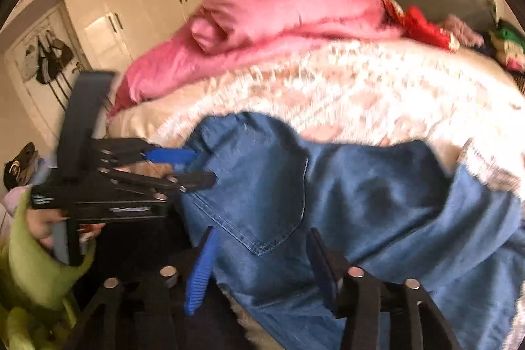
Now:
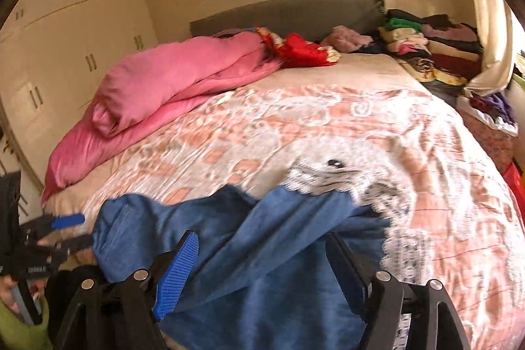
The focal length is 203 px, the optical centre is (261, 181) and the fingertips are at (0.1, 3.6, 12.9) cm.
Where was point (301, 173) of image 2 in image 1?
[475, 158]
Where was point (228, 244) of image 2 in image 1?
[431, 224]
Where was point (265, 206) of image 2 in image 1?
[463, 185]
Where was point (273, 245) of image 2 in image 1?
[477, 238]
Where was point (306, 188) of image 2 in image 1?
[483, 177]
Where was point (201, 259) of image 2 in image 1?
[387, 235]
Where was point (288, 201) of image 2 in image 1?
[474, 187]
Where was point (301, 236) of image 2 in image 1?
[498, 235]
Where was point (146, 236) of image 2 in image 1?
[277, 177]
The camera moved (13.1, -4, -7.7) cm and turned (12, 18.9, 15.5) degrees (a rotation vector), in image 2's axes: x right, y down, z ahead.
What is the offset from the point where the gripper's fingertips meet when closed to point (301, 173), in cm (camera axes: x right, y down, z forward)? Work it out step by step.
In image 1: (475, 158)
Lens distortion: too large to triangulate
Estimated depth ≈ 30.6 cm
Right of the camera = (x - centre x) · depth / focal length = (301 - 261) · 30.6 / 203 = 6.0 cm
Down from the camera = (y - centre y) · depth / focal length = (173 - 181) · 30.6 / 203 = -1.2 cm
Offset = (right, down, depth) - fingertips = (6.0, -1.2, 30.6) - (0.1, 3.6, 12.9) = (5.9, -4.8, 17.7) cm
Between the fingers? no
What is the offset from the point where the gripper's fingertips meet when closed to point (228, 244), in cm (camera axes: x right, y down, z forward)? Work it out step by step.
In image 1: (431, 224)
Lens distortion: too large to triangulate
Estimated depth ≈ 22.6 cm
Right of the camera ≈ -3.9 cm
Down from the camera ≈ 7.3 cm
Offset = (right, down, depth) - fingertips = (-3.9, 7.3, 22.6) - (0.1, 3.6, 12.9) = (-4.0, 3.7, 9.7) cm
Between the fingers? no
